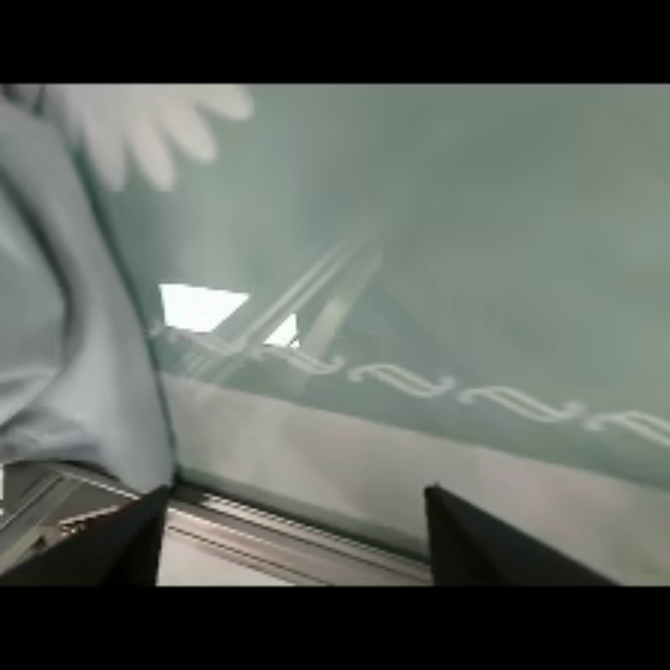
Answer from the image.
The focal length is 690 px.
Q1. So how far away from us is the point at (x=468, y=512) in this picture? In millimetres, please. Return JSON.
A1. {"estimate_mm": 173}

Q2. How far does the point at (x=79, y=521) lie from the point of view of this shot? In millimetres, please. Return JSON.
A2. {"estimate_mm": 507}

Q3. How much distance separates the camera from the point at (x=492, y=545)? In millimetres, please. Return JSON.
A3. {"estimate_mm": 152}

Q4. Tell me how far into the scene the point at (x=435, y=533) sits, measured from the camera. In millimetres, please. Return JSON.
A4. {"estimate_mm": 186}

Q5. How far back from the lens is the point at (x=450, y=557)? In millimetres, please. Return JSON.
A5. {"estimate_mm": 174}

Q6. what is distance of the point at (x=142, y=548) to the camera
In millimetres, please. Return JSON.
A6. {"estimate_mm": 169}

